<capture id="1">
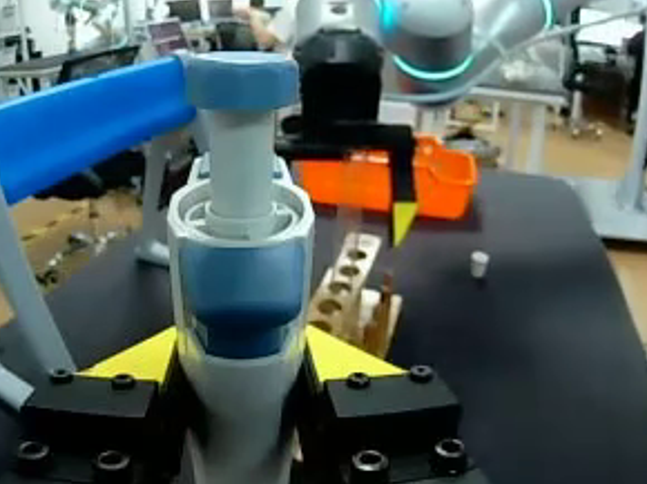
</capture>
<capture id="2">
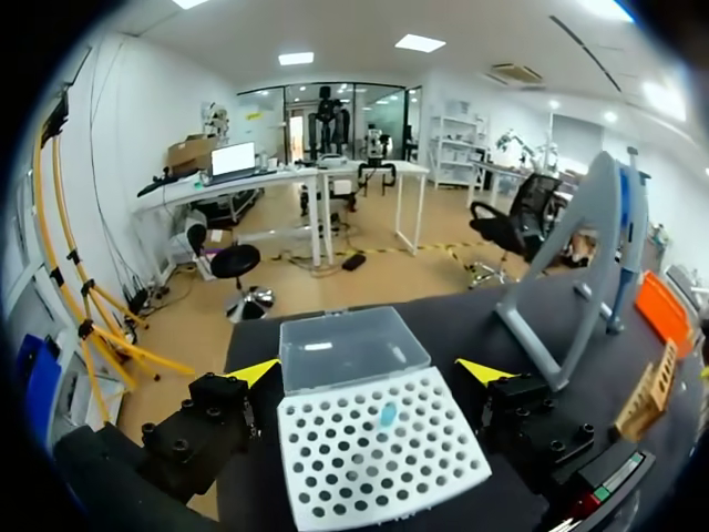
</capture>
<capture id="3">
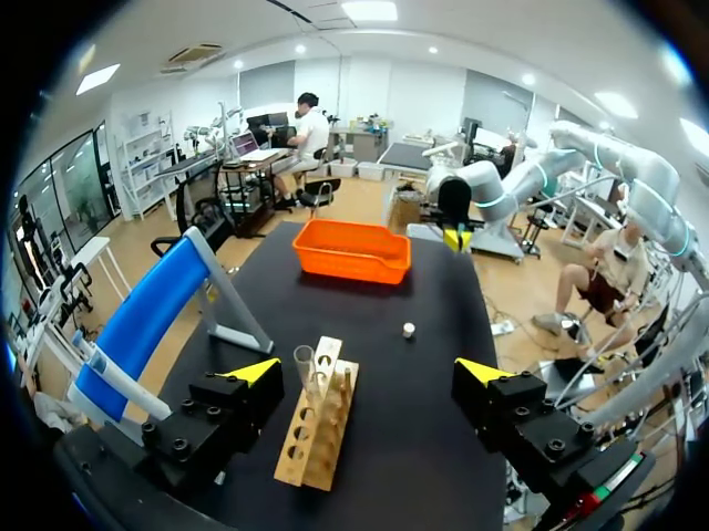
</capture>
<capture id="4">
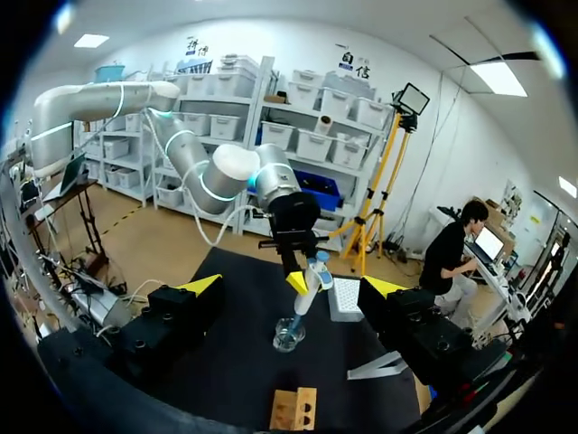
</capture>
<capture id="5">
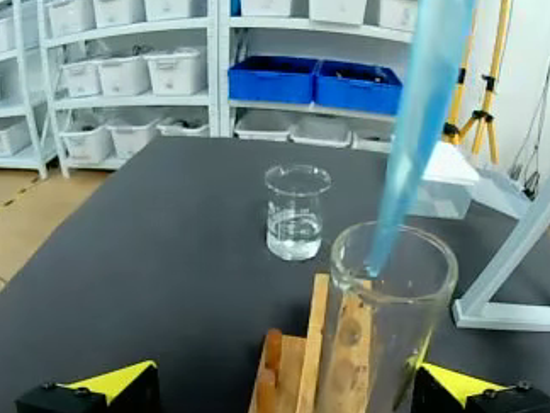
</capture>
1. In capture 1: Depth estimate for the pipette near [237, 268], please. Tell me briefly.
Estimated at 0.09m.
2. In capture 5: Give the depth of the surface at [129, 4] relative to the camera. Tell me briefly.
1.62m from the camera.
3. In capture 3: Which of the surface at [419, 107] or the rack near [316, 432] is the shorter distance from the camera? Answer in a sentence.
The rack near [316, 432] sits closer.
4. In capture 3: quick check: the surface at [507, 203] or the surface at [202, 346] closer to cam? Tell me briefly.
Closer: the surface at [202, 346]
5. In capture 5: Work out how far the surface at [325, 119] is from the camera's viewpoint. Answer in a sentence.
The depth is 2.03m.
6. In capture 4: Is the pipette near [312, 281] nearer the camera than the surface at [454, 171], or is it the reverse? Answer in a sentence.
The pipette near [312, 281] is in front.
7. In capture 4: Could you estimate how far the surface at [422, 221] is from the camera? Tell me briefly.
2.29m from the camera.
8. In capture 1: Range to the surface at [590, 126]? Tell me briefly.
4.14m or so.
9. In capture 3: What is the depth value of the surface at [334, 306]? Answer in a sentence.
It's roughly 0.54m from the lens.
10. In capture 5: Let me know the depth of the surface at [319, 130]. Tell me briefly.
2.00m, roughly.
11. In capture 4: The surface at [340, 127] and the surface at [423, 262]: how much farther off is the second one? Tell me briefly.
Around 0.51m, I think.
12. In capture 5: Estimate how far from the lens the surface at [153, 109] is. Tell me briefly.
Roughly 2.21m from the viewpoint.
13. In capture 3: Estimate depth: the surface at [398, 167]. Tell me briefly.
About 1.62m from the camera.
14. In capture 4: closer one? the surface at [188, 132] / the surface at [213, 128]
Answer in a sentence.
The surface at [188, 132] sits closer.
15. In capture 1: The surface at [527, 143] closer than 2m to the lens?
No
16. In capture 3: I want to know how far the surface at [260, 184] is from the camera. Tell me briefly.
Around 2.40m.
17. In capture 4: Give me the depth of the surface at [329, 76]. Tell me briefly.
Around 1.69m.
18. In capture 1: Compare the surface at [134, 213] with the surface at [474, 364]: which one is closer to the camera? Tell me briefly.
Should be the surface at [474, 364].
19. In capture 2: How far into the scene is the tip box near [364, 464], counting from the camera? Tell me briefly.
Somewhere near 0.11m.
